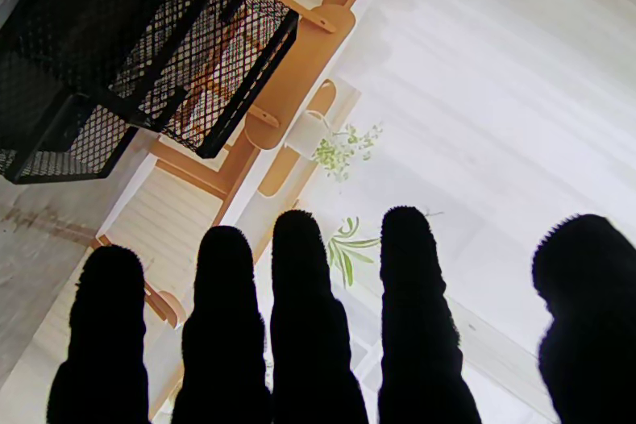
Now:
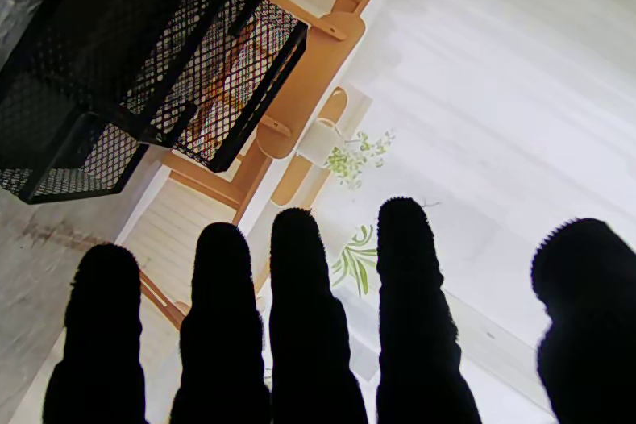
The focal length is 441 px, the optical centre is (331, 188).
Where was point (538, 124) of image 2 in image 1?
[523, 121]
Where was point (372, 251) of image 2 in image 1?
[357, 243]
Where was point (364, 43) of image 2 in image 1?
[354, 36]
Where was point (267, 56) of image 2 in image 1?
[257, 45]
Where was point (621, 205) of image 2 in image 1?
[605, 205]
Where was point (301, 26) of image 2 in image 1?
[292, 14]
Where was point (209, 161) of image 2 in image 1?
[197, 147]
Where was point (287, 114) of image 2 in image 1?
[275, 105]
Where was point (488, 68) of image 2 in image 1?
[475, 64]
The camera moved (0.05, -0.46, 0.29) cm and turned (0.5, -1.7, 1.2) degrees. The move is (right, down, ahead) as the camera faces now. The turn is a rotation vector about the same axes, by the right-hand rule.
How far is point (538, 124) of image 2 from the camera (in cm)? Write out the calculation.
Match in image 1: (523, 121)
Lens distortion: small
Without the rotation = (523, 121) rotated by (-0.5, 1.7, -1.2) degrees = (537, 120)
Parallax in y = 120 - 124 = -4 px, too small to triangulate
Depth by eye ≈ 44.1 cm
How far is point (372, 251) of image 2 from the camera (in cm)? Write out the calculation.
Match in image 1: (357, 243)
Lens distortion: small
Without the rotation = (357, 243) rotated by (-0.5, 1.7, -1.2) degrees = (371, 246)
Parallax in y = 246 - 251 = -5 px, too small to triangulate
Depth by eye ≈ 47.5 cm
